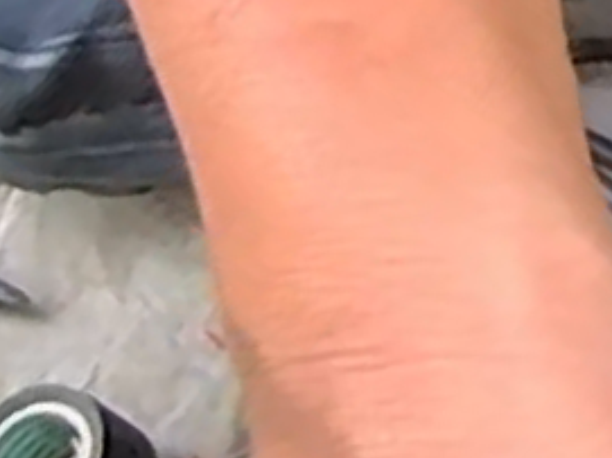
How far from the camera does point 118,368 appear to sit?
40.7 cm

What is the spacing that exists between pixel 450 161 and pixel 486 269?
1.2 cm

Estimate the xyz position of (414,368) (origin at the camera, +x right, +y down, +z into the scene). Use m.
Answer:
(0.010, 0.014, 0.136)

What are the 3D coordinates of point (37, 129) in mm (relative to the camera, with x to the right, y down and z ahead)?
(-74, -28, 406)

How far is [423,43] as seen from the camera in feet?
0.472

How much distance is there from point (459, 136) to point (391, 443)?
0.031 m

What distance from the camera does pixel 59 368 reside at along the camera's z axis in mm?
410

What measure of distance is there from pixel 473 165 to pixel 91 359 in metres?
0.284

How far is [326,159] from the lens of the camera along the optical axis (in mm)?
142

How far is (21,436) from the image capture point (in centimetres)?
37.1

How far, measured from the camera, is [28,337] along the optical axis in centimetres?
41.8

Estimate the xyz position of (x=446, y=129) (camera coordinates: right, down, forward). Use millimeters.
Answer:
(14, -10, 141)

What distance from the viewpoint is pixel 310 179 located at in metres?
0.143

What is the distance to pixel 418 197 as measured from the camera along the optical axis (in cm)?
14.0

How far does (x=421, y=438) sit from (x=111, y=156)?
11.31 inches

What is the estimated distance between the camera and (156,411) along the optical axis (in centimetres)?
39.6

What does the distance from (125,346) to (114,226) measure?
0.135 ft
